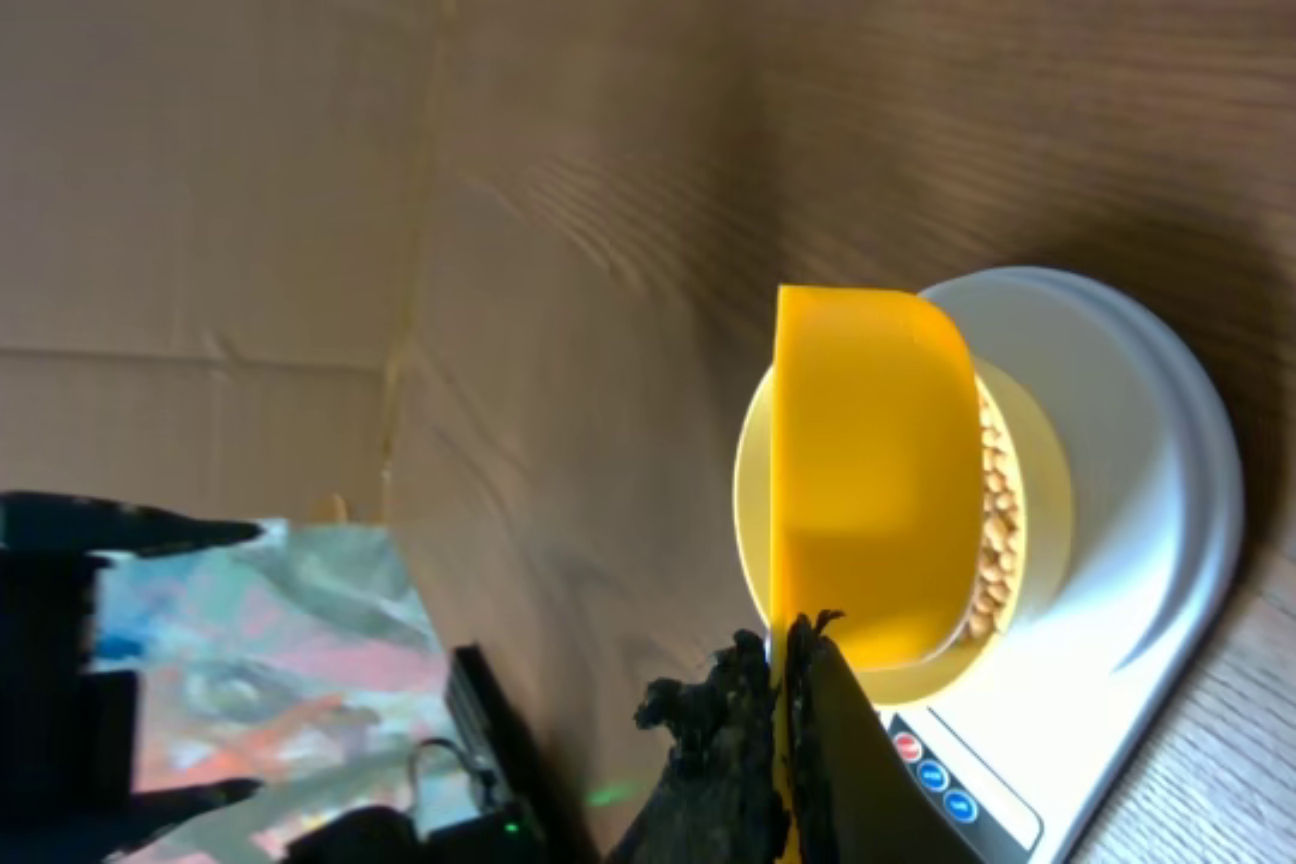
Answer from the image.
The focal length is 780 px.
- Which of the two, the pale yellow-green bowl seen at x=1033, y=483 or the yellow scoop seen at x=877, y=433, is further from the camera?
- The pale yellow-green bowl
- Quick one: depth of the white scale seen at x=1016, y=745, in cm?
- Approx. 26.1 cm
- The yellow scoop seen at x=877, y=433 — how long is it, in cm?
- Approx. 6.0 cm
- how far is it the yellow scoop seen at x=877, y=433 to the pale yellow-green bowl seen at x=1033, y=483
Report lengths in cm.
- Approx. 9.7 cm
